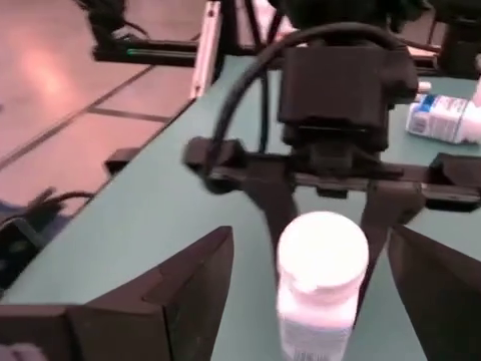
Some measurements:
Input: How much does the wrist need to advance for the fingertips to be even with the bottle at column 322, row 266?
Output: 14 millimeters.
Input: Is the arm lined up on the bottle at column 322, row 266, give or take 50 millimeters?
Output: Yes.
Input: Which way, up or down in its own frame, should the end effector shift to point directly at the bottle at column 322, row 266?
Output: Down.
